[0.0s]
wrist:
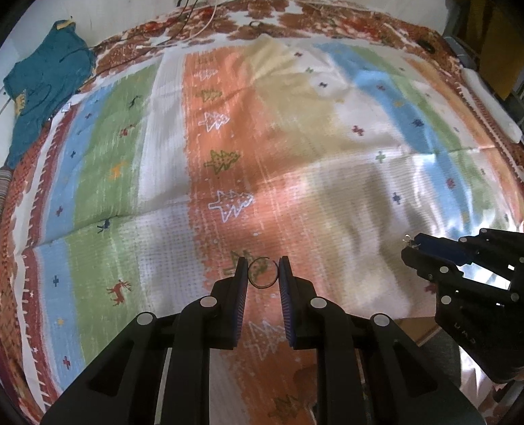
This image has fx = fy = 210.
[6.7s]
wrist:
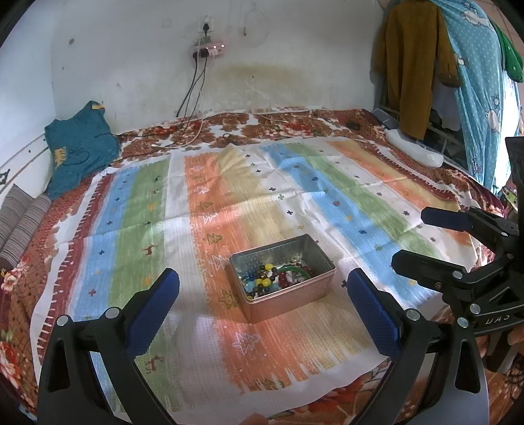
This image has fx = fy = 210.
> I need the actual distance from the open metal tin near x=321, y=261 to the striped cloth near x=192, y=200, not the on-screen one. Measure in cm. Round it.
37 cm
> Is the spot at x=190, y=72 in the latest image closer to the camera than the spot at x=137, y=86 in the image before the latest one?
no
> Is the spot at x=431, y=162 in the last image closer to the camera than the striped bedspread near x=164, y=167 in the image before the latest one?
no
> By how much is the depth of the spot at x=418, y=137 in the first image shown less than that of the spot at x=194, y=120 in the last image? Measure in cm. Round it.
76 cm
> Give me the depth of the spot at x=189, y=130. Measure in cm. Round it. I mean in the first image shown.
25 cm
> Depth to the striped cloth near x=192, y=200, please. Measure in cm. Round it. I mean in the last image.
53 cm
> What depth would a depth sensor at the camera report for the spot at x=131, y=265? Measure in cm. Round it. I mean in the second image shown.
35 cm
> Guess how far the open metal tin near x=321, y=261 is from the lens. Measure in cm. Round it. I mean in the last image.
32 cm
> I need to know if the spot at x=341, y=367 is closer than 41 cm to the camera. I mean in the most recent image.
yes
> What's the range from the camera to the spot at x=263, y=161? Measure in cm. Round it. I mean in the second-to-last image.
23 cm
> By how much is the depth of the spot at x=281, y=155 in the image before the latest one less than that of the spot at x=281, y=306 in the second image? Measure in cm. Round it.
5 cm
